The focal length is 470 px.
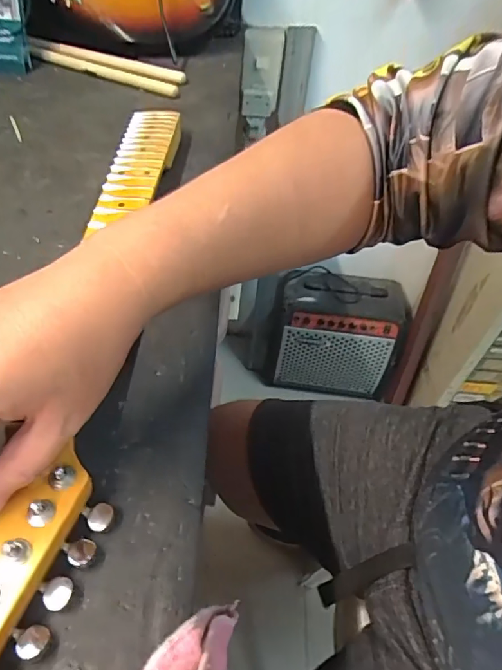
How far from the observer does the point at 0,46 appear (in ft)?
2.313

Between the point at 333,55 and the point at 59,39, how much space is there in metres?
0.517

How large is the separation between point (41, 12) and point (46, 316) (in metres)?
0.738

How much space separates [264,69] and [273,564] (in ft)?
3.249

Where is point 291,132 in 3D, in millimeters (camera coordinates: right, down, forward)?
(23, -129, 341)

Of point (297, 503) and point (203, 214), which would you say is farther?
point (297, 503)

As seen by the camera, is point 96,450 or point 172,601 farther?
point 96,450

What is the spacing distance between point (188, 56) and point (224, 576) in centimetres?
96.6

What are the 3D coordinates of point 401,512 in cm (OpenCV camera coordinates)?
(14.8, 18.1, 46.9)

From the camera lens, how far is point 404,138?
0.345 meters

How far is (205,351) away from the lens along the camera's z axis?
14.36 inches

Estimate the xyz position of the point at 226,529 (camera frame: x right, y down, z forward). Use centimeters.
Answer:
(-5.5, 43.2, 97.3)

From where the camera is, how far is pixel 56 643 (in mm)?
206

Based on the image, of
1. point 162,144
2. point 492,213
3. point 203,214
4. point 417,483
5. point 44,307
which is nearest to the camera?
point 44,307

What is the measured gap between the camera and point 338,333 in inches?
48.06

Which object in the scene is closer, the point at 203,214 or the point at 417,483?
the point at 203,214

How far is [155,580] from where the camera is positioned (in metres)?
0.237

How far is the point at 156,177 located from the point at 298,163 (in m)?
0.218

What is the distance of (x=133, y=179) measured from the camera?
1.593ft

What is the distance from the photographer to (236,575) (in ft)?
3.100

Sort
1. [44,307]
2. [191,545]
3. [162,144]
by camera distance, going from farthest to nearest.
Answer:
[162,144] → [191,545] → [44,307]

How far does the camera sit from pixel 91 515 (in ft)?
0.822

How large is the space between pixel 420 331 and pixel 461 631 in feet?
2.922
